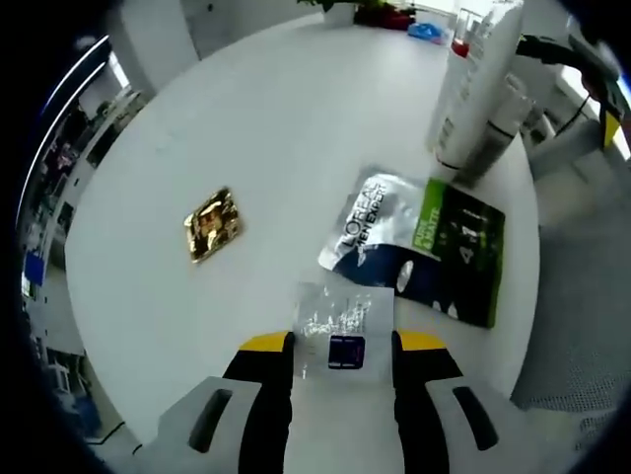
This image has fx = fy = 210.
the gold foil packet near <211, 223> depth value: 18.4cm.
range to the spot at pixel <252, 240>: 17.4cm.
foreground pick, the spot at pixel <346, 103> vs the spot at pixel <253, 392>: The spot at pixel <253, 392>.
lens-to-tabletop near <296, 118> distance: 23.0cm.
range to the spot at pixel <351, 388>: 12.8cm.
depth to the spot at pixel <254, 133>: 22.7cm.
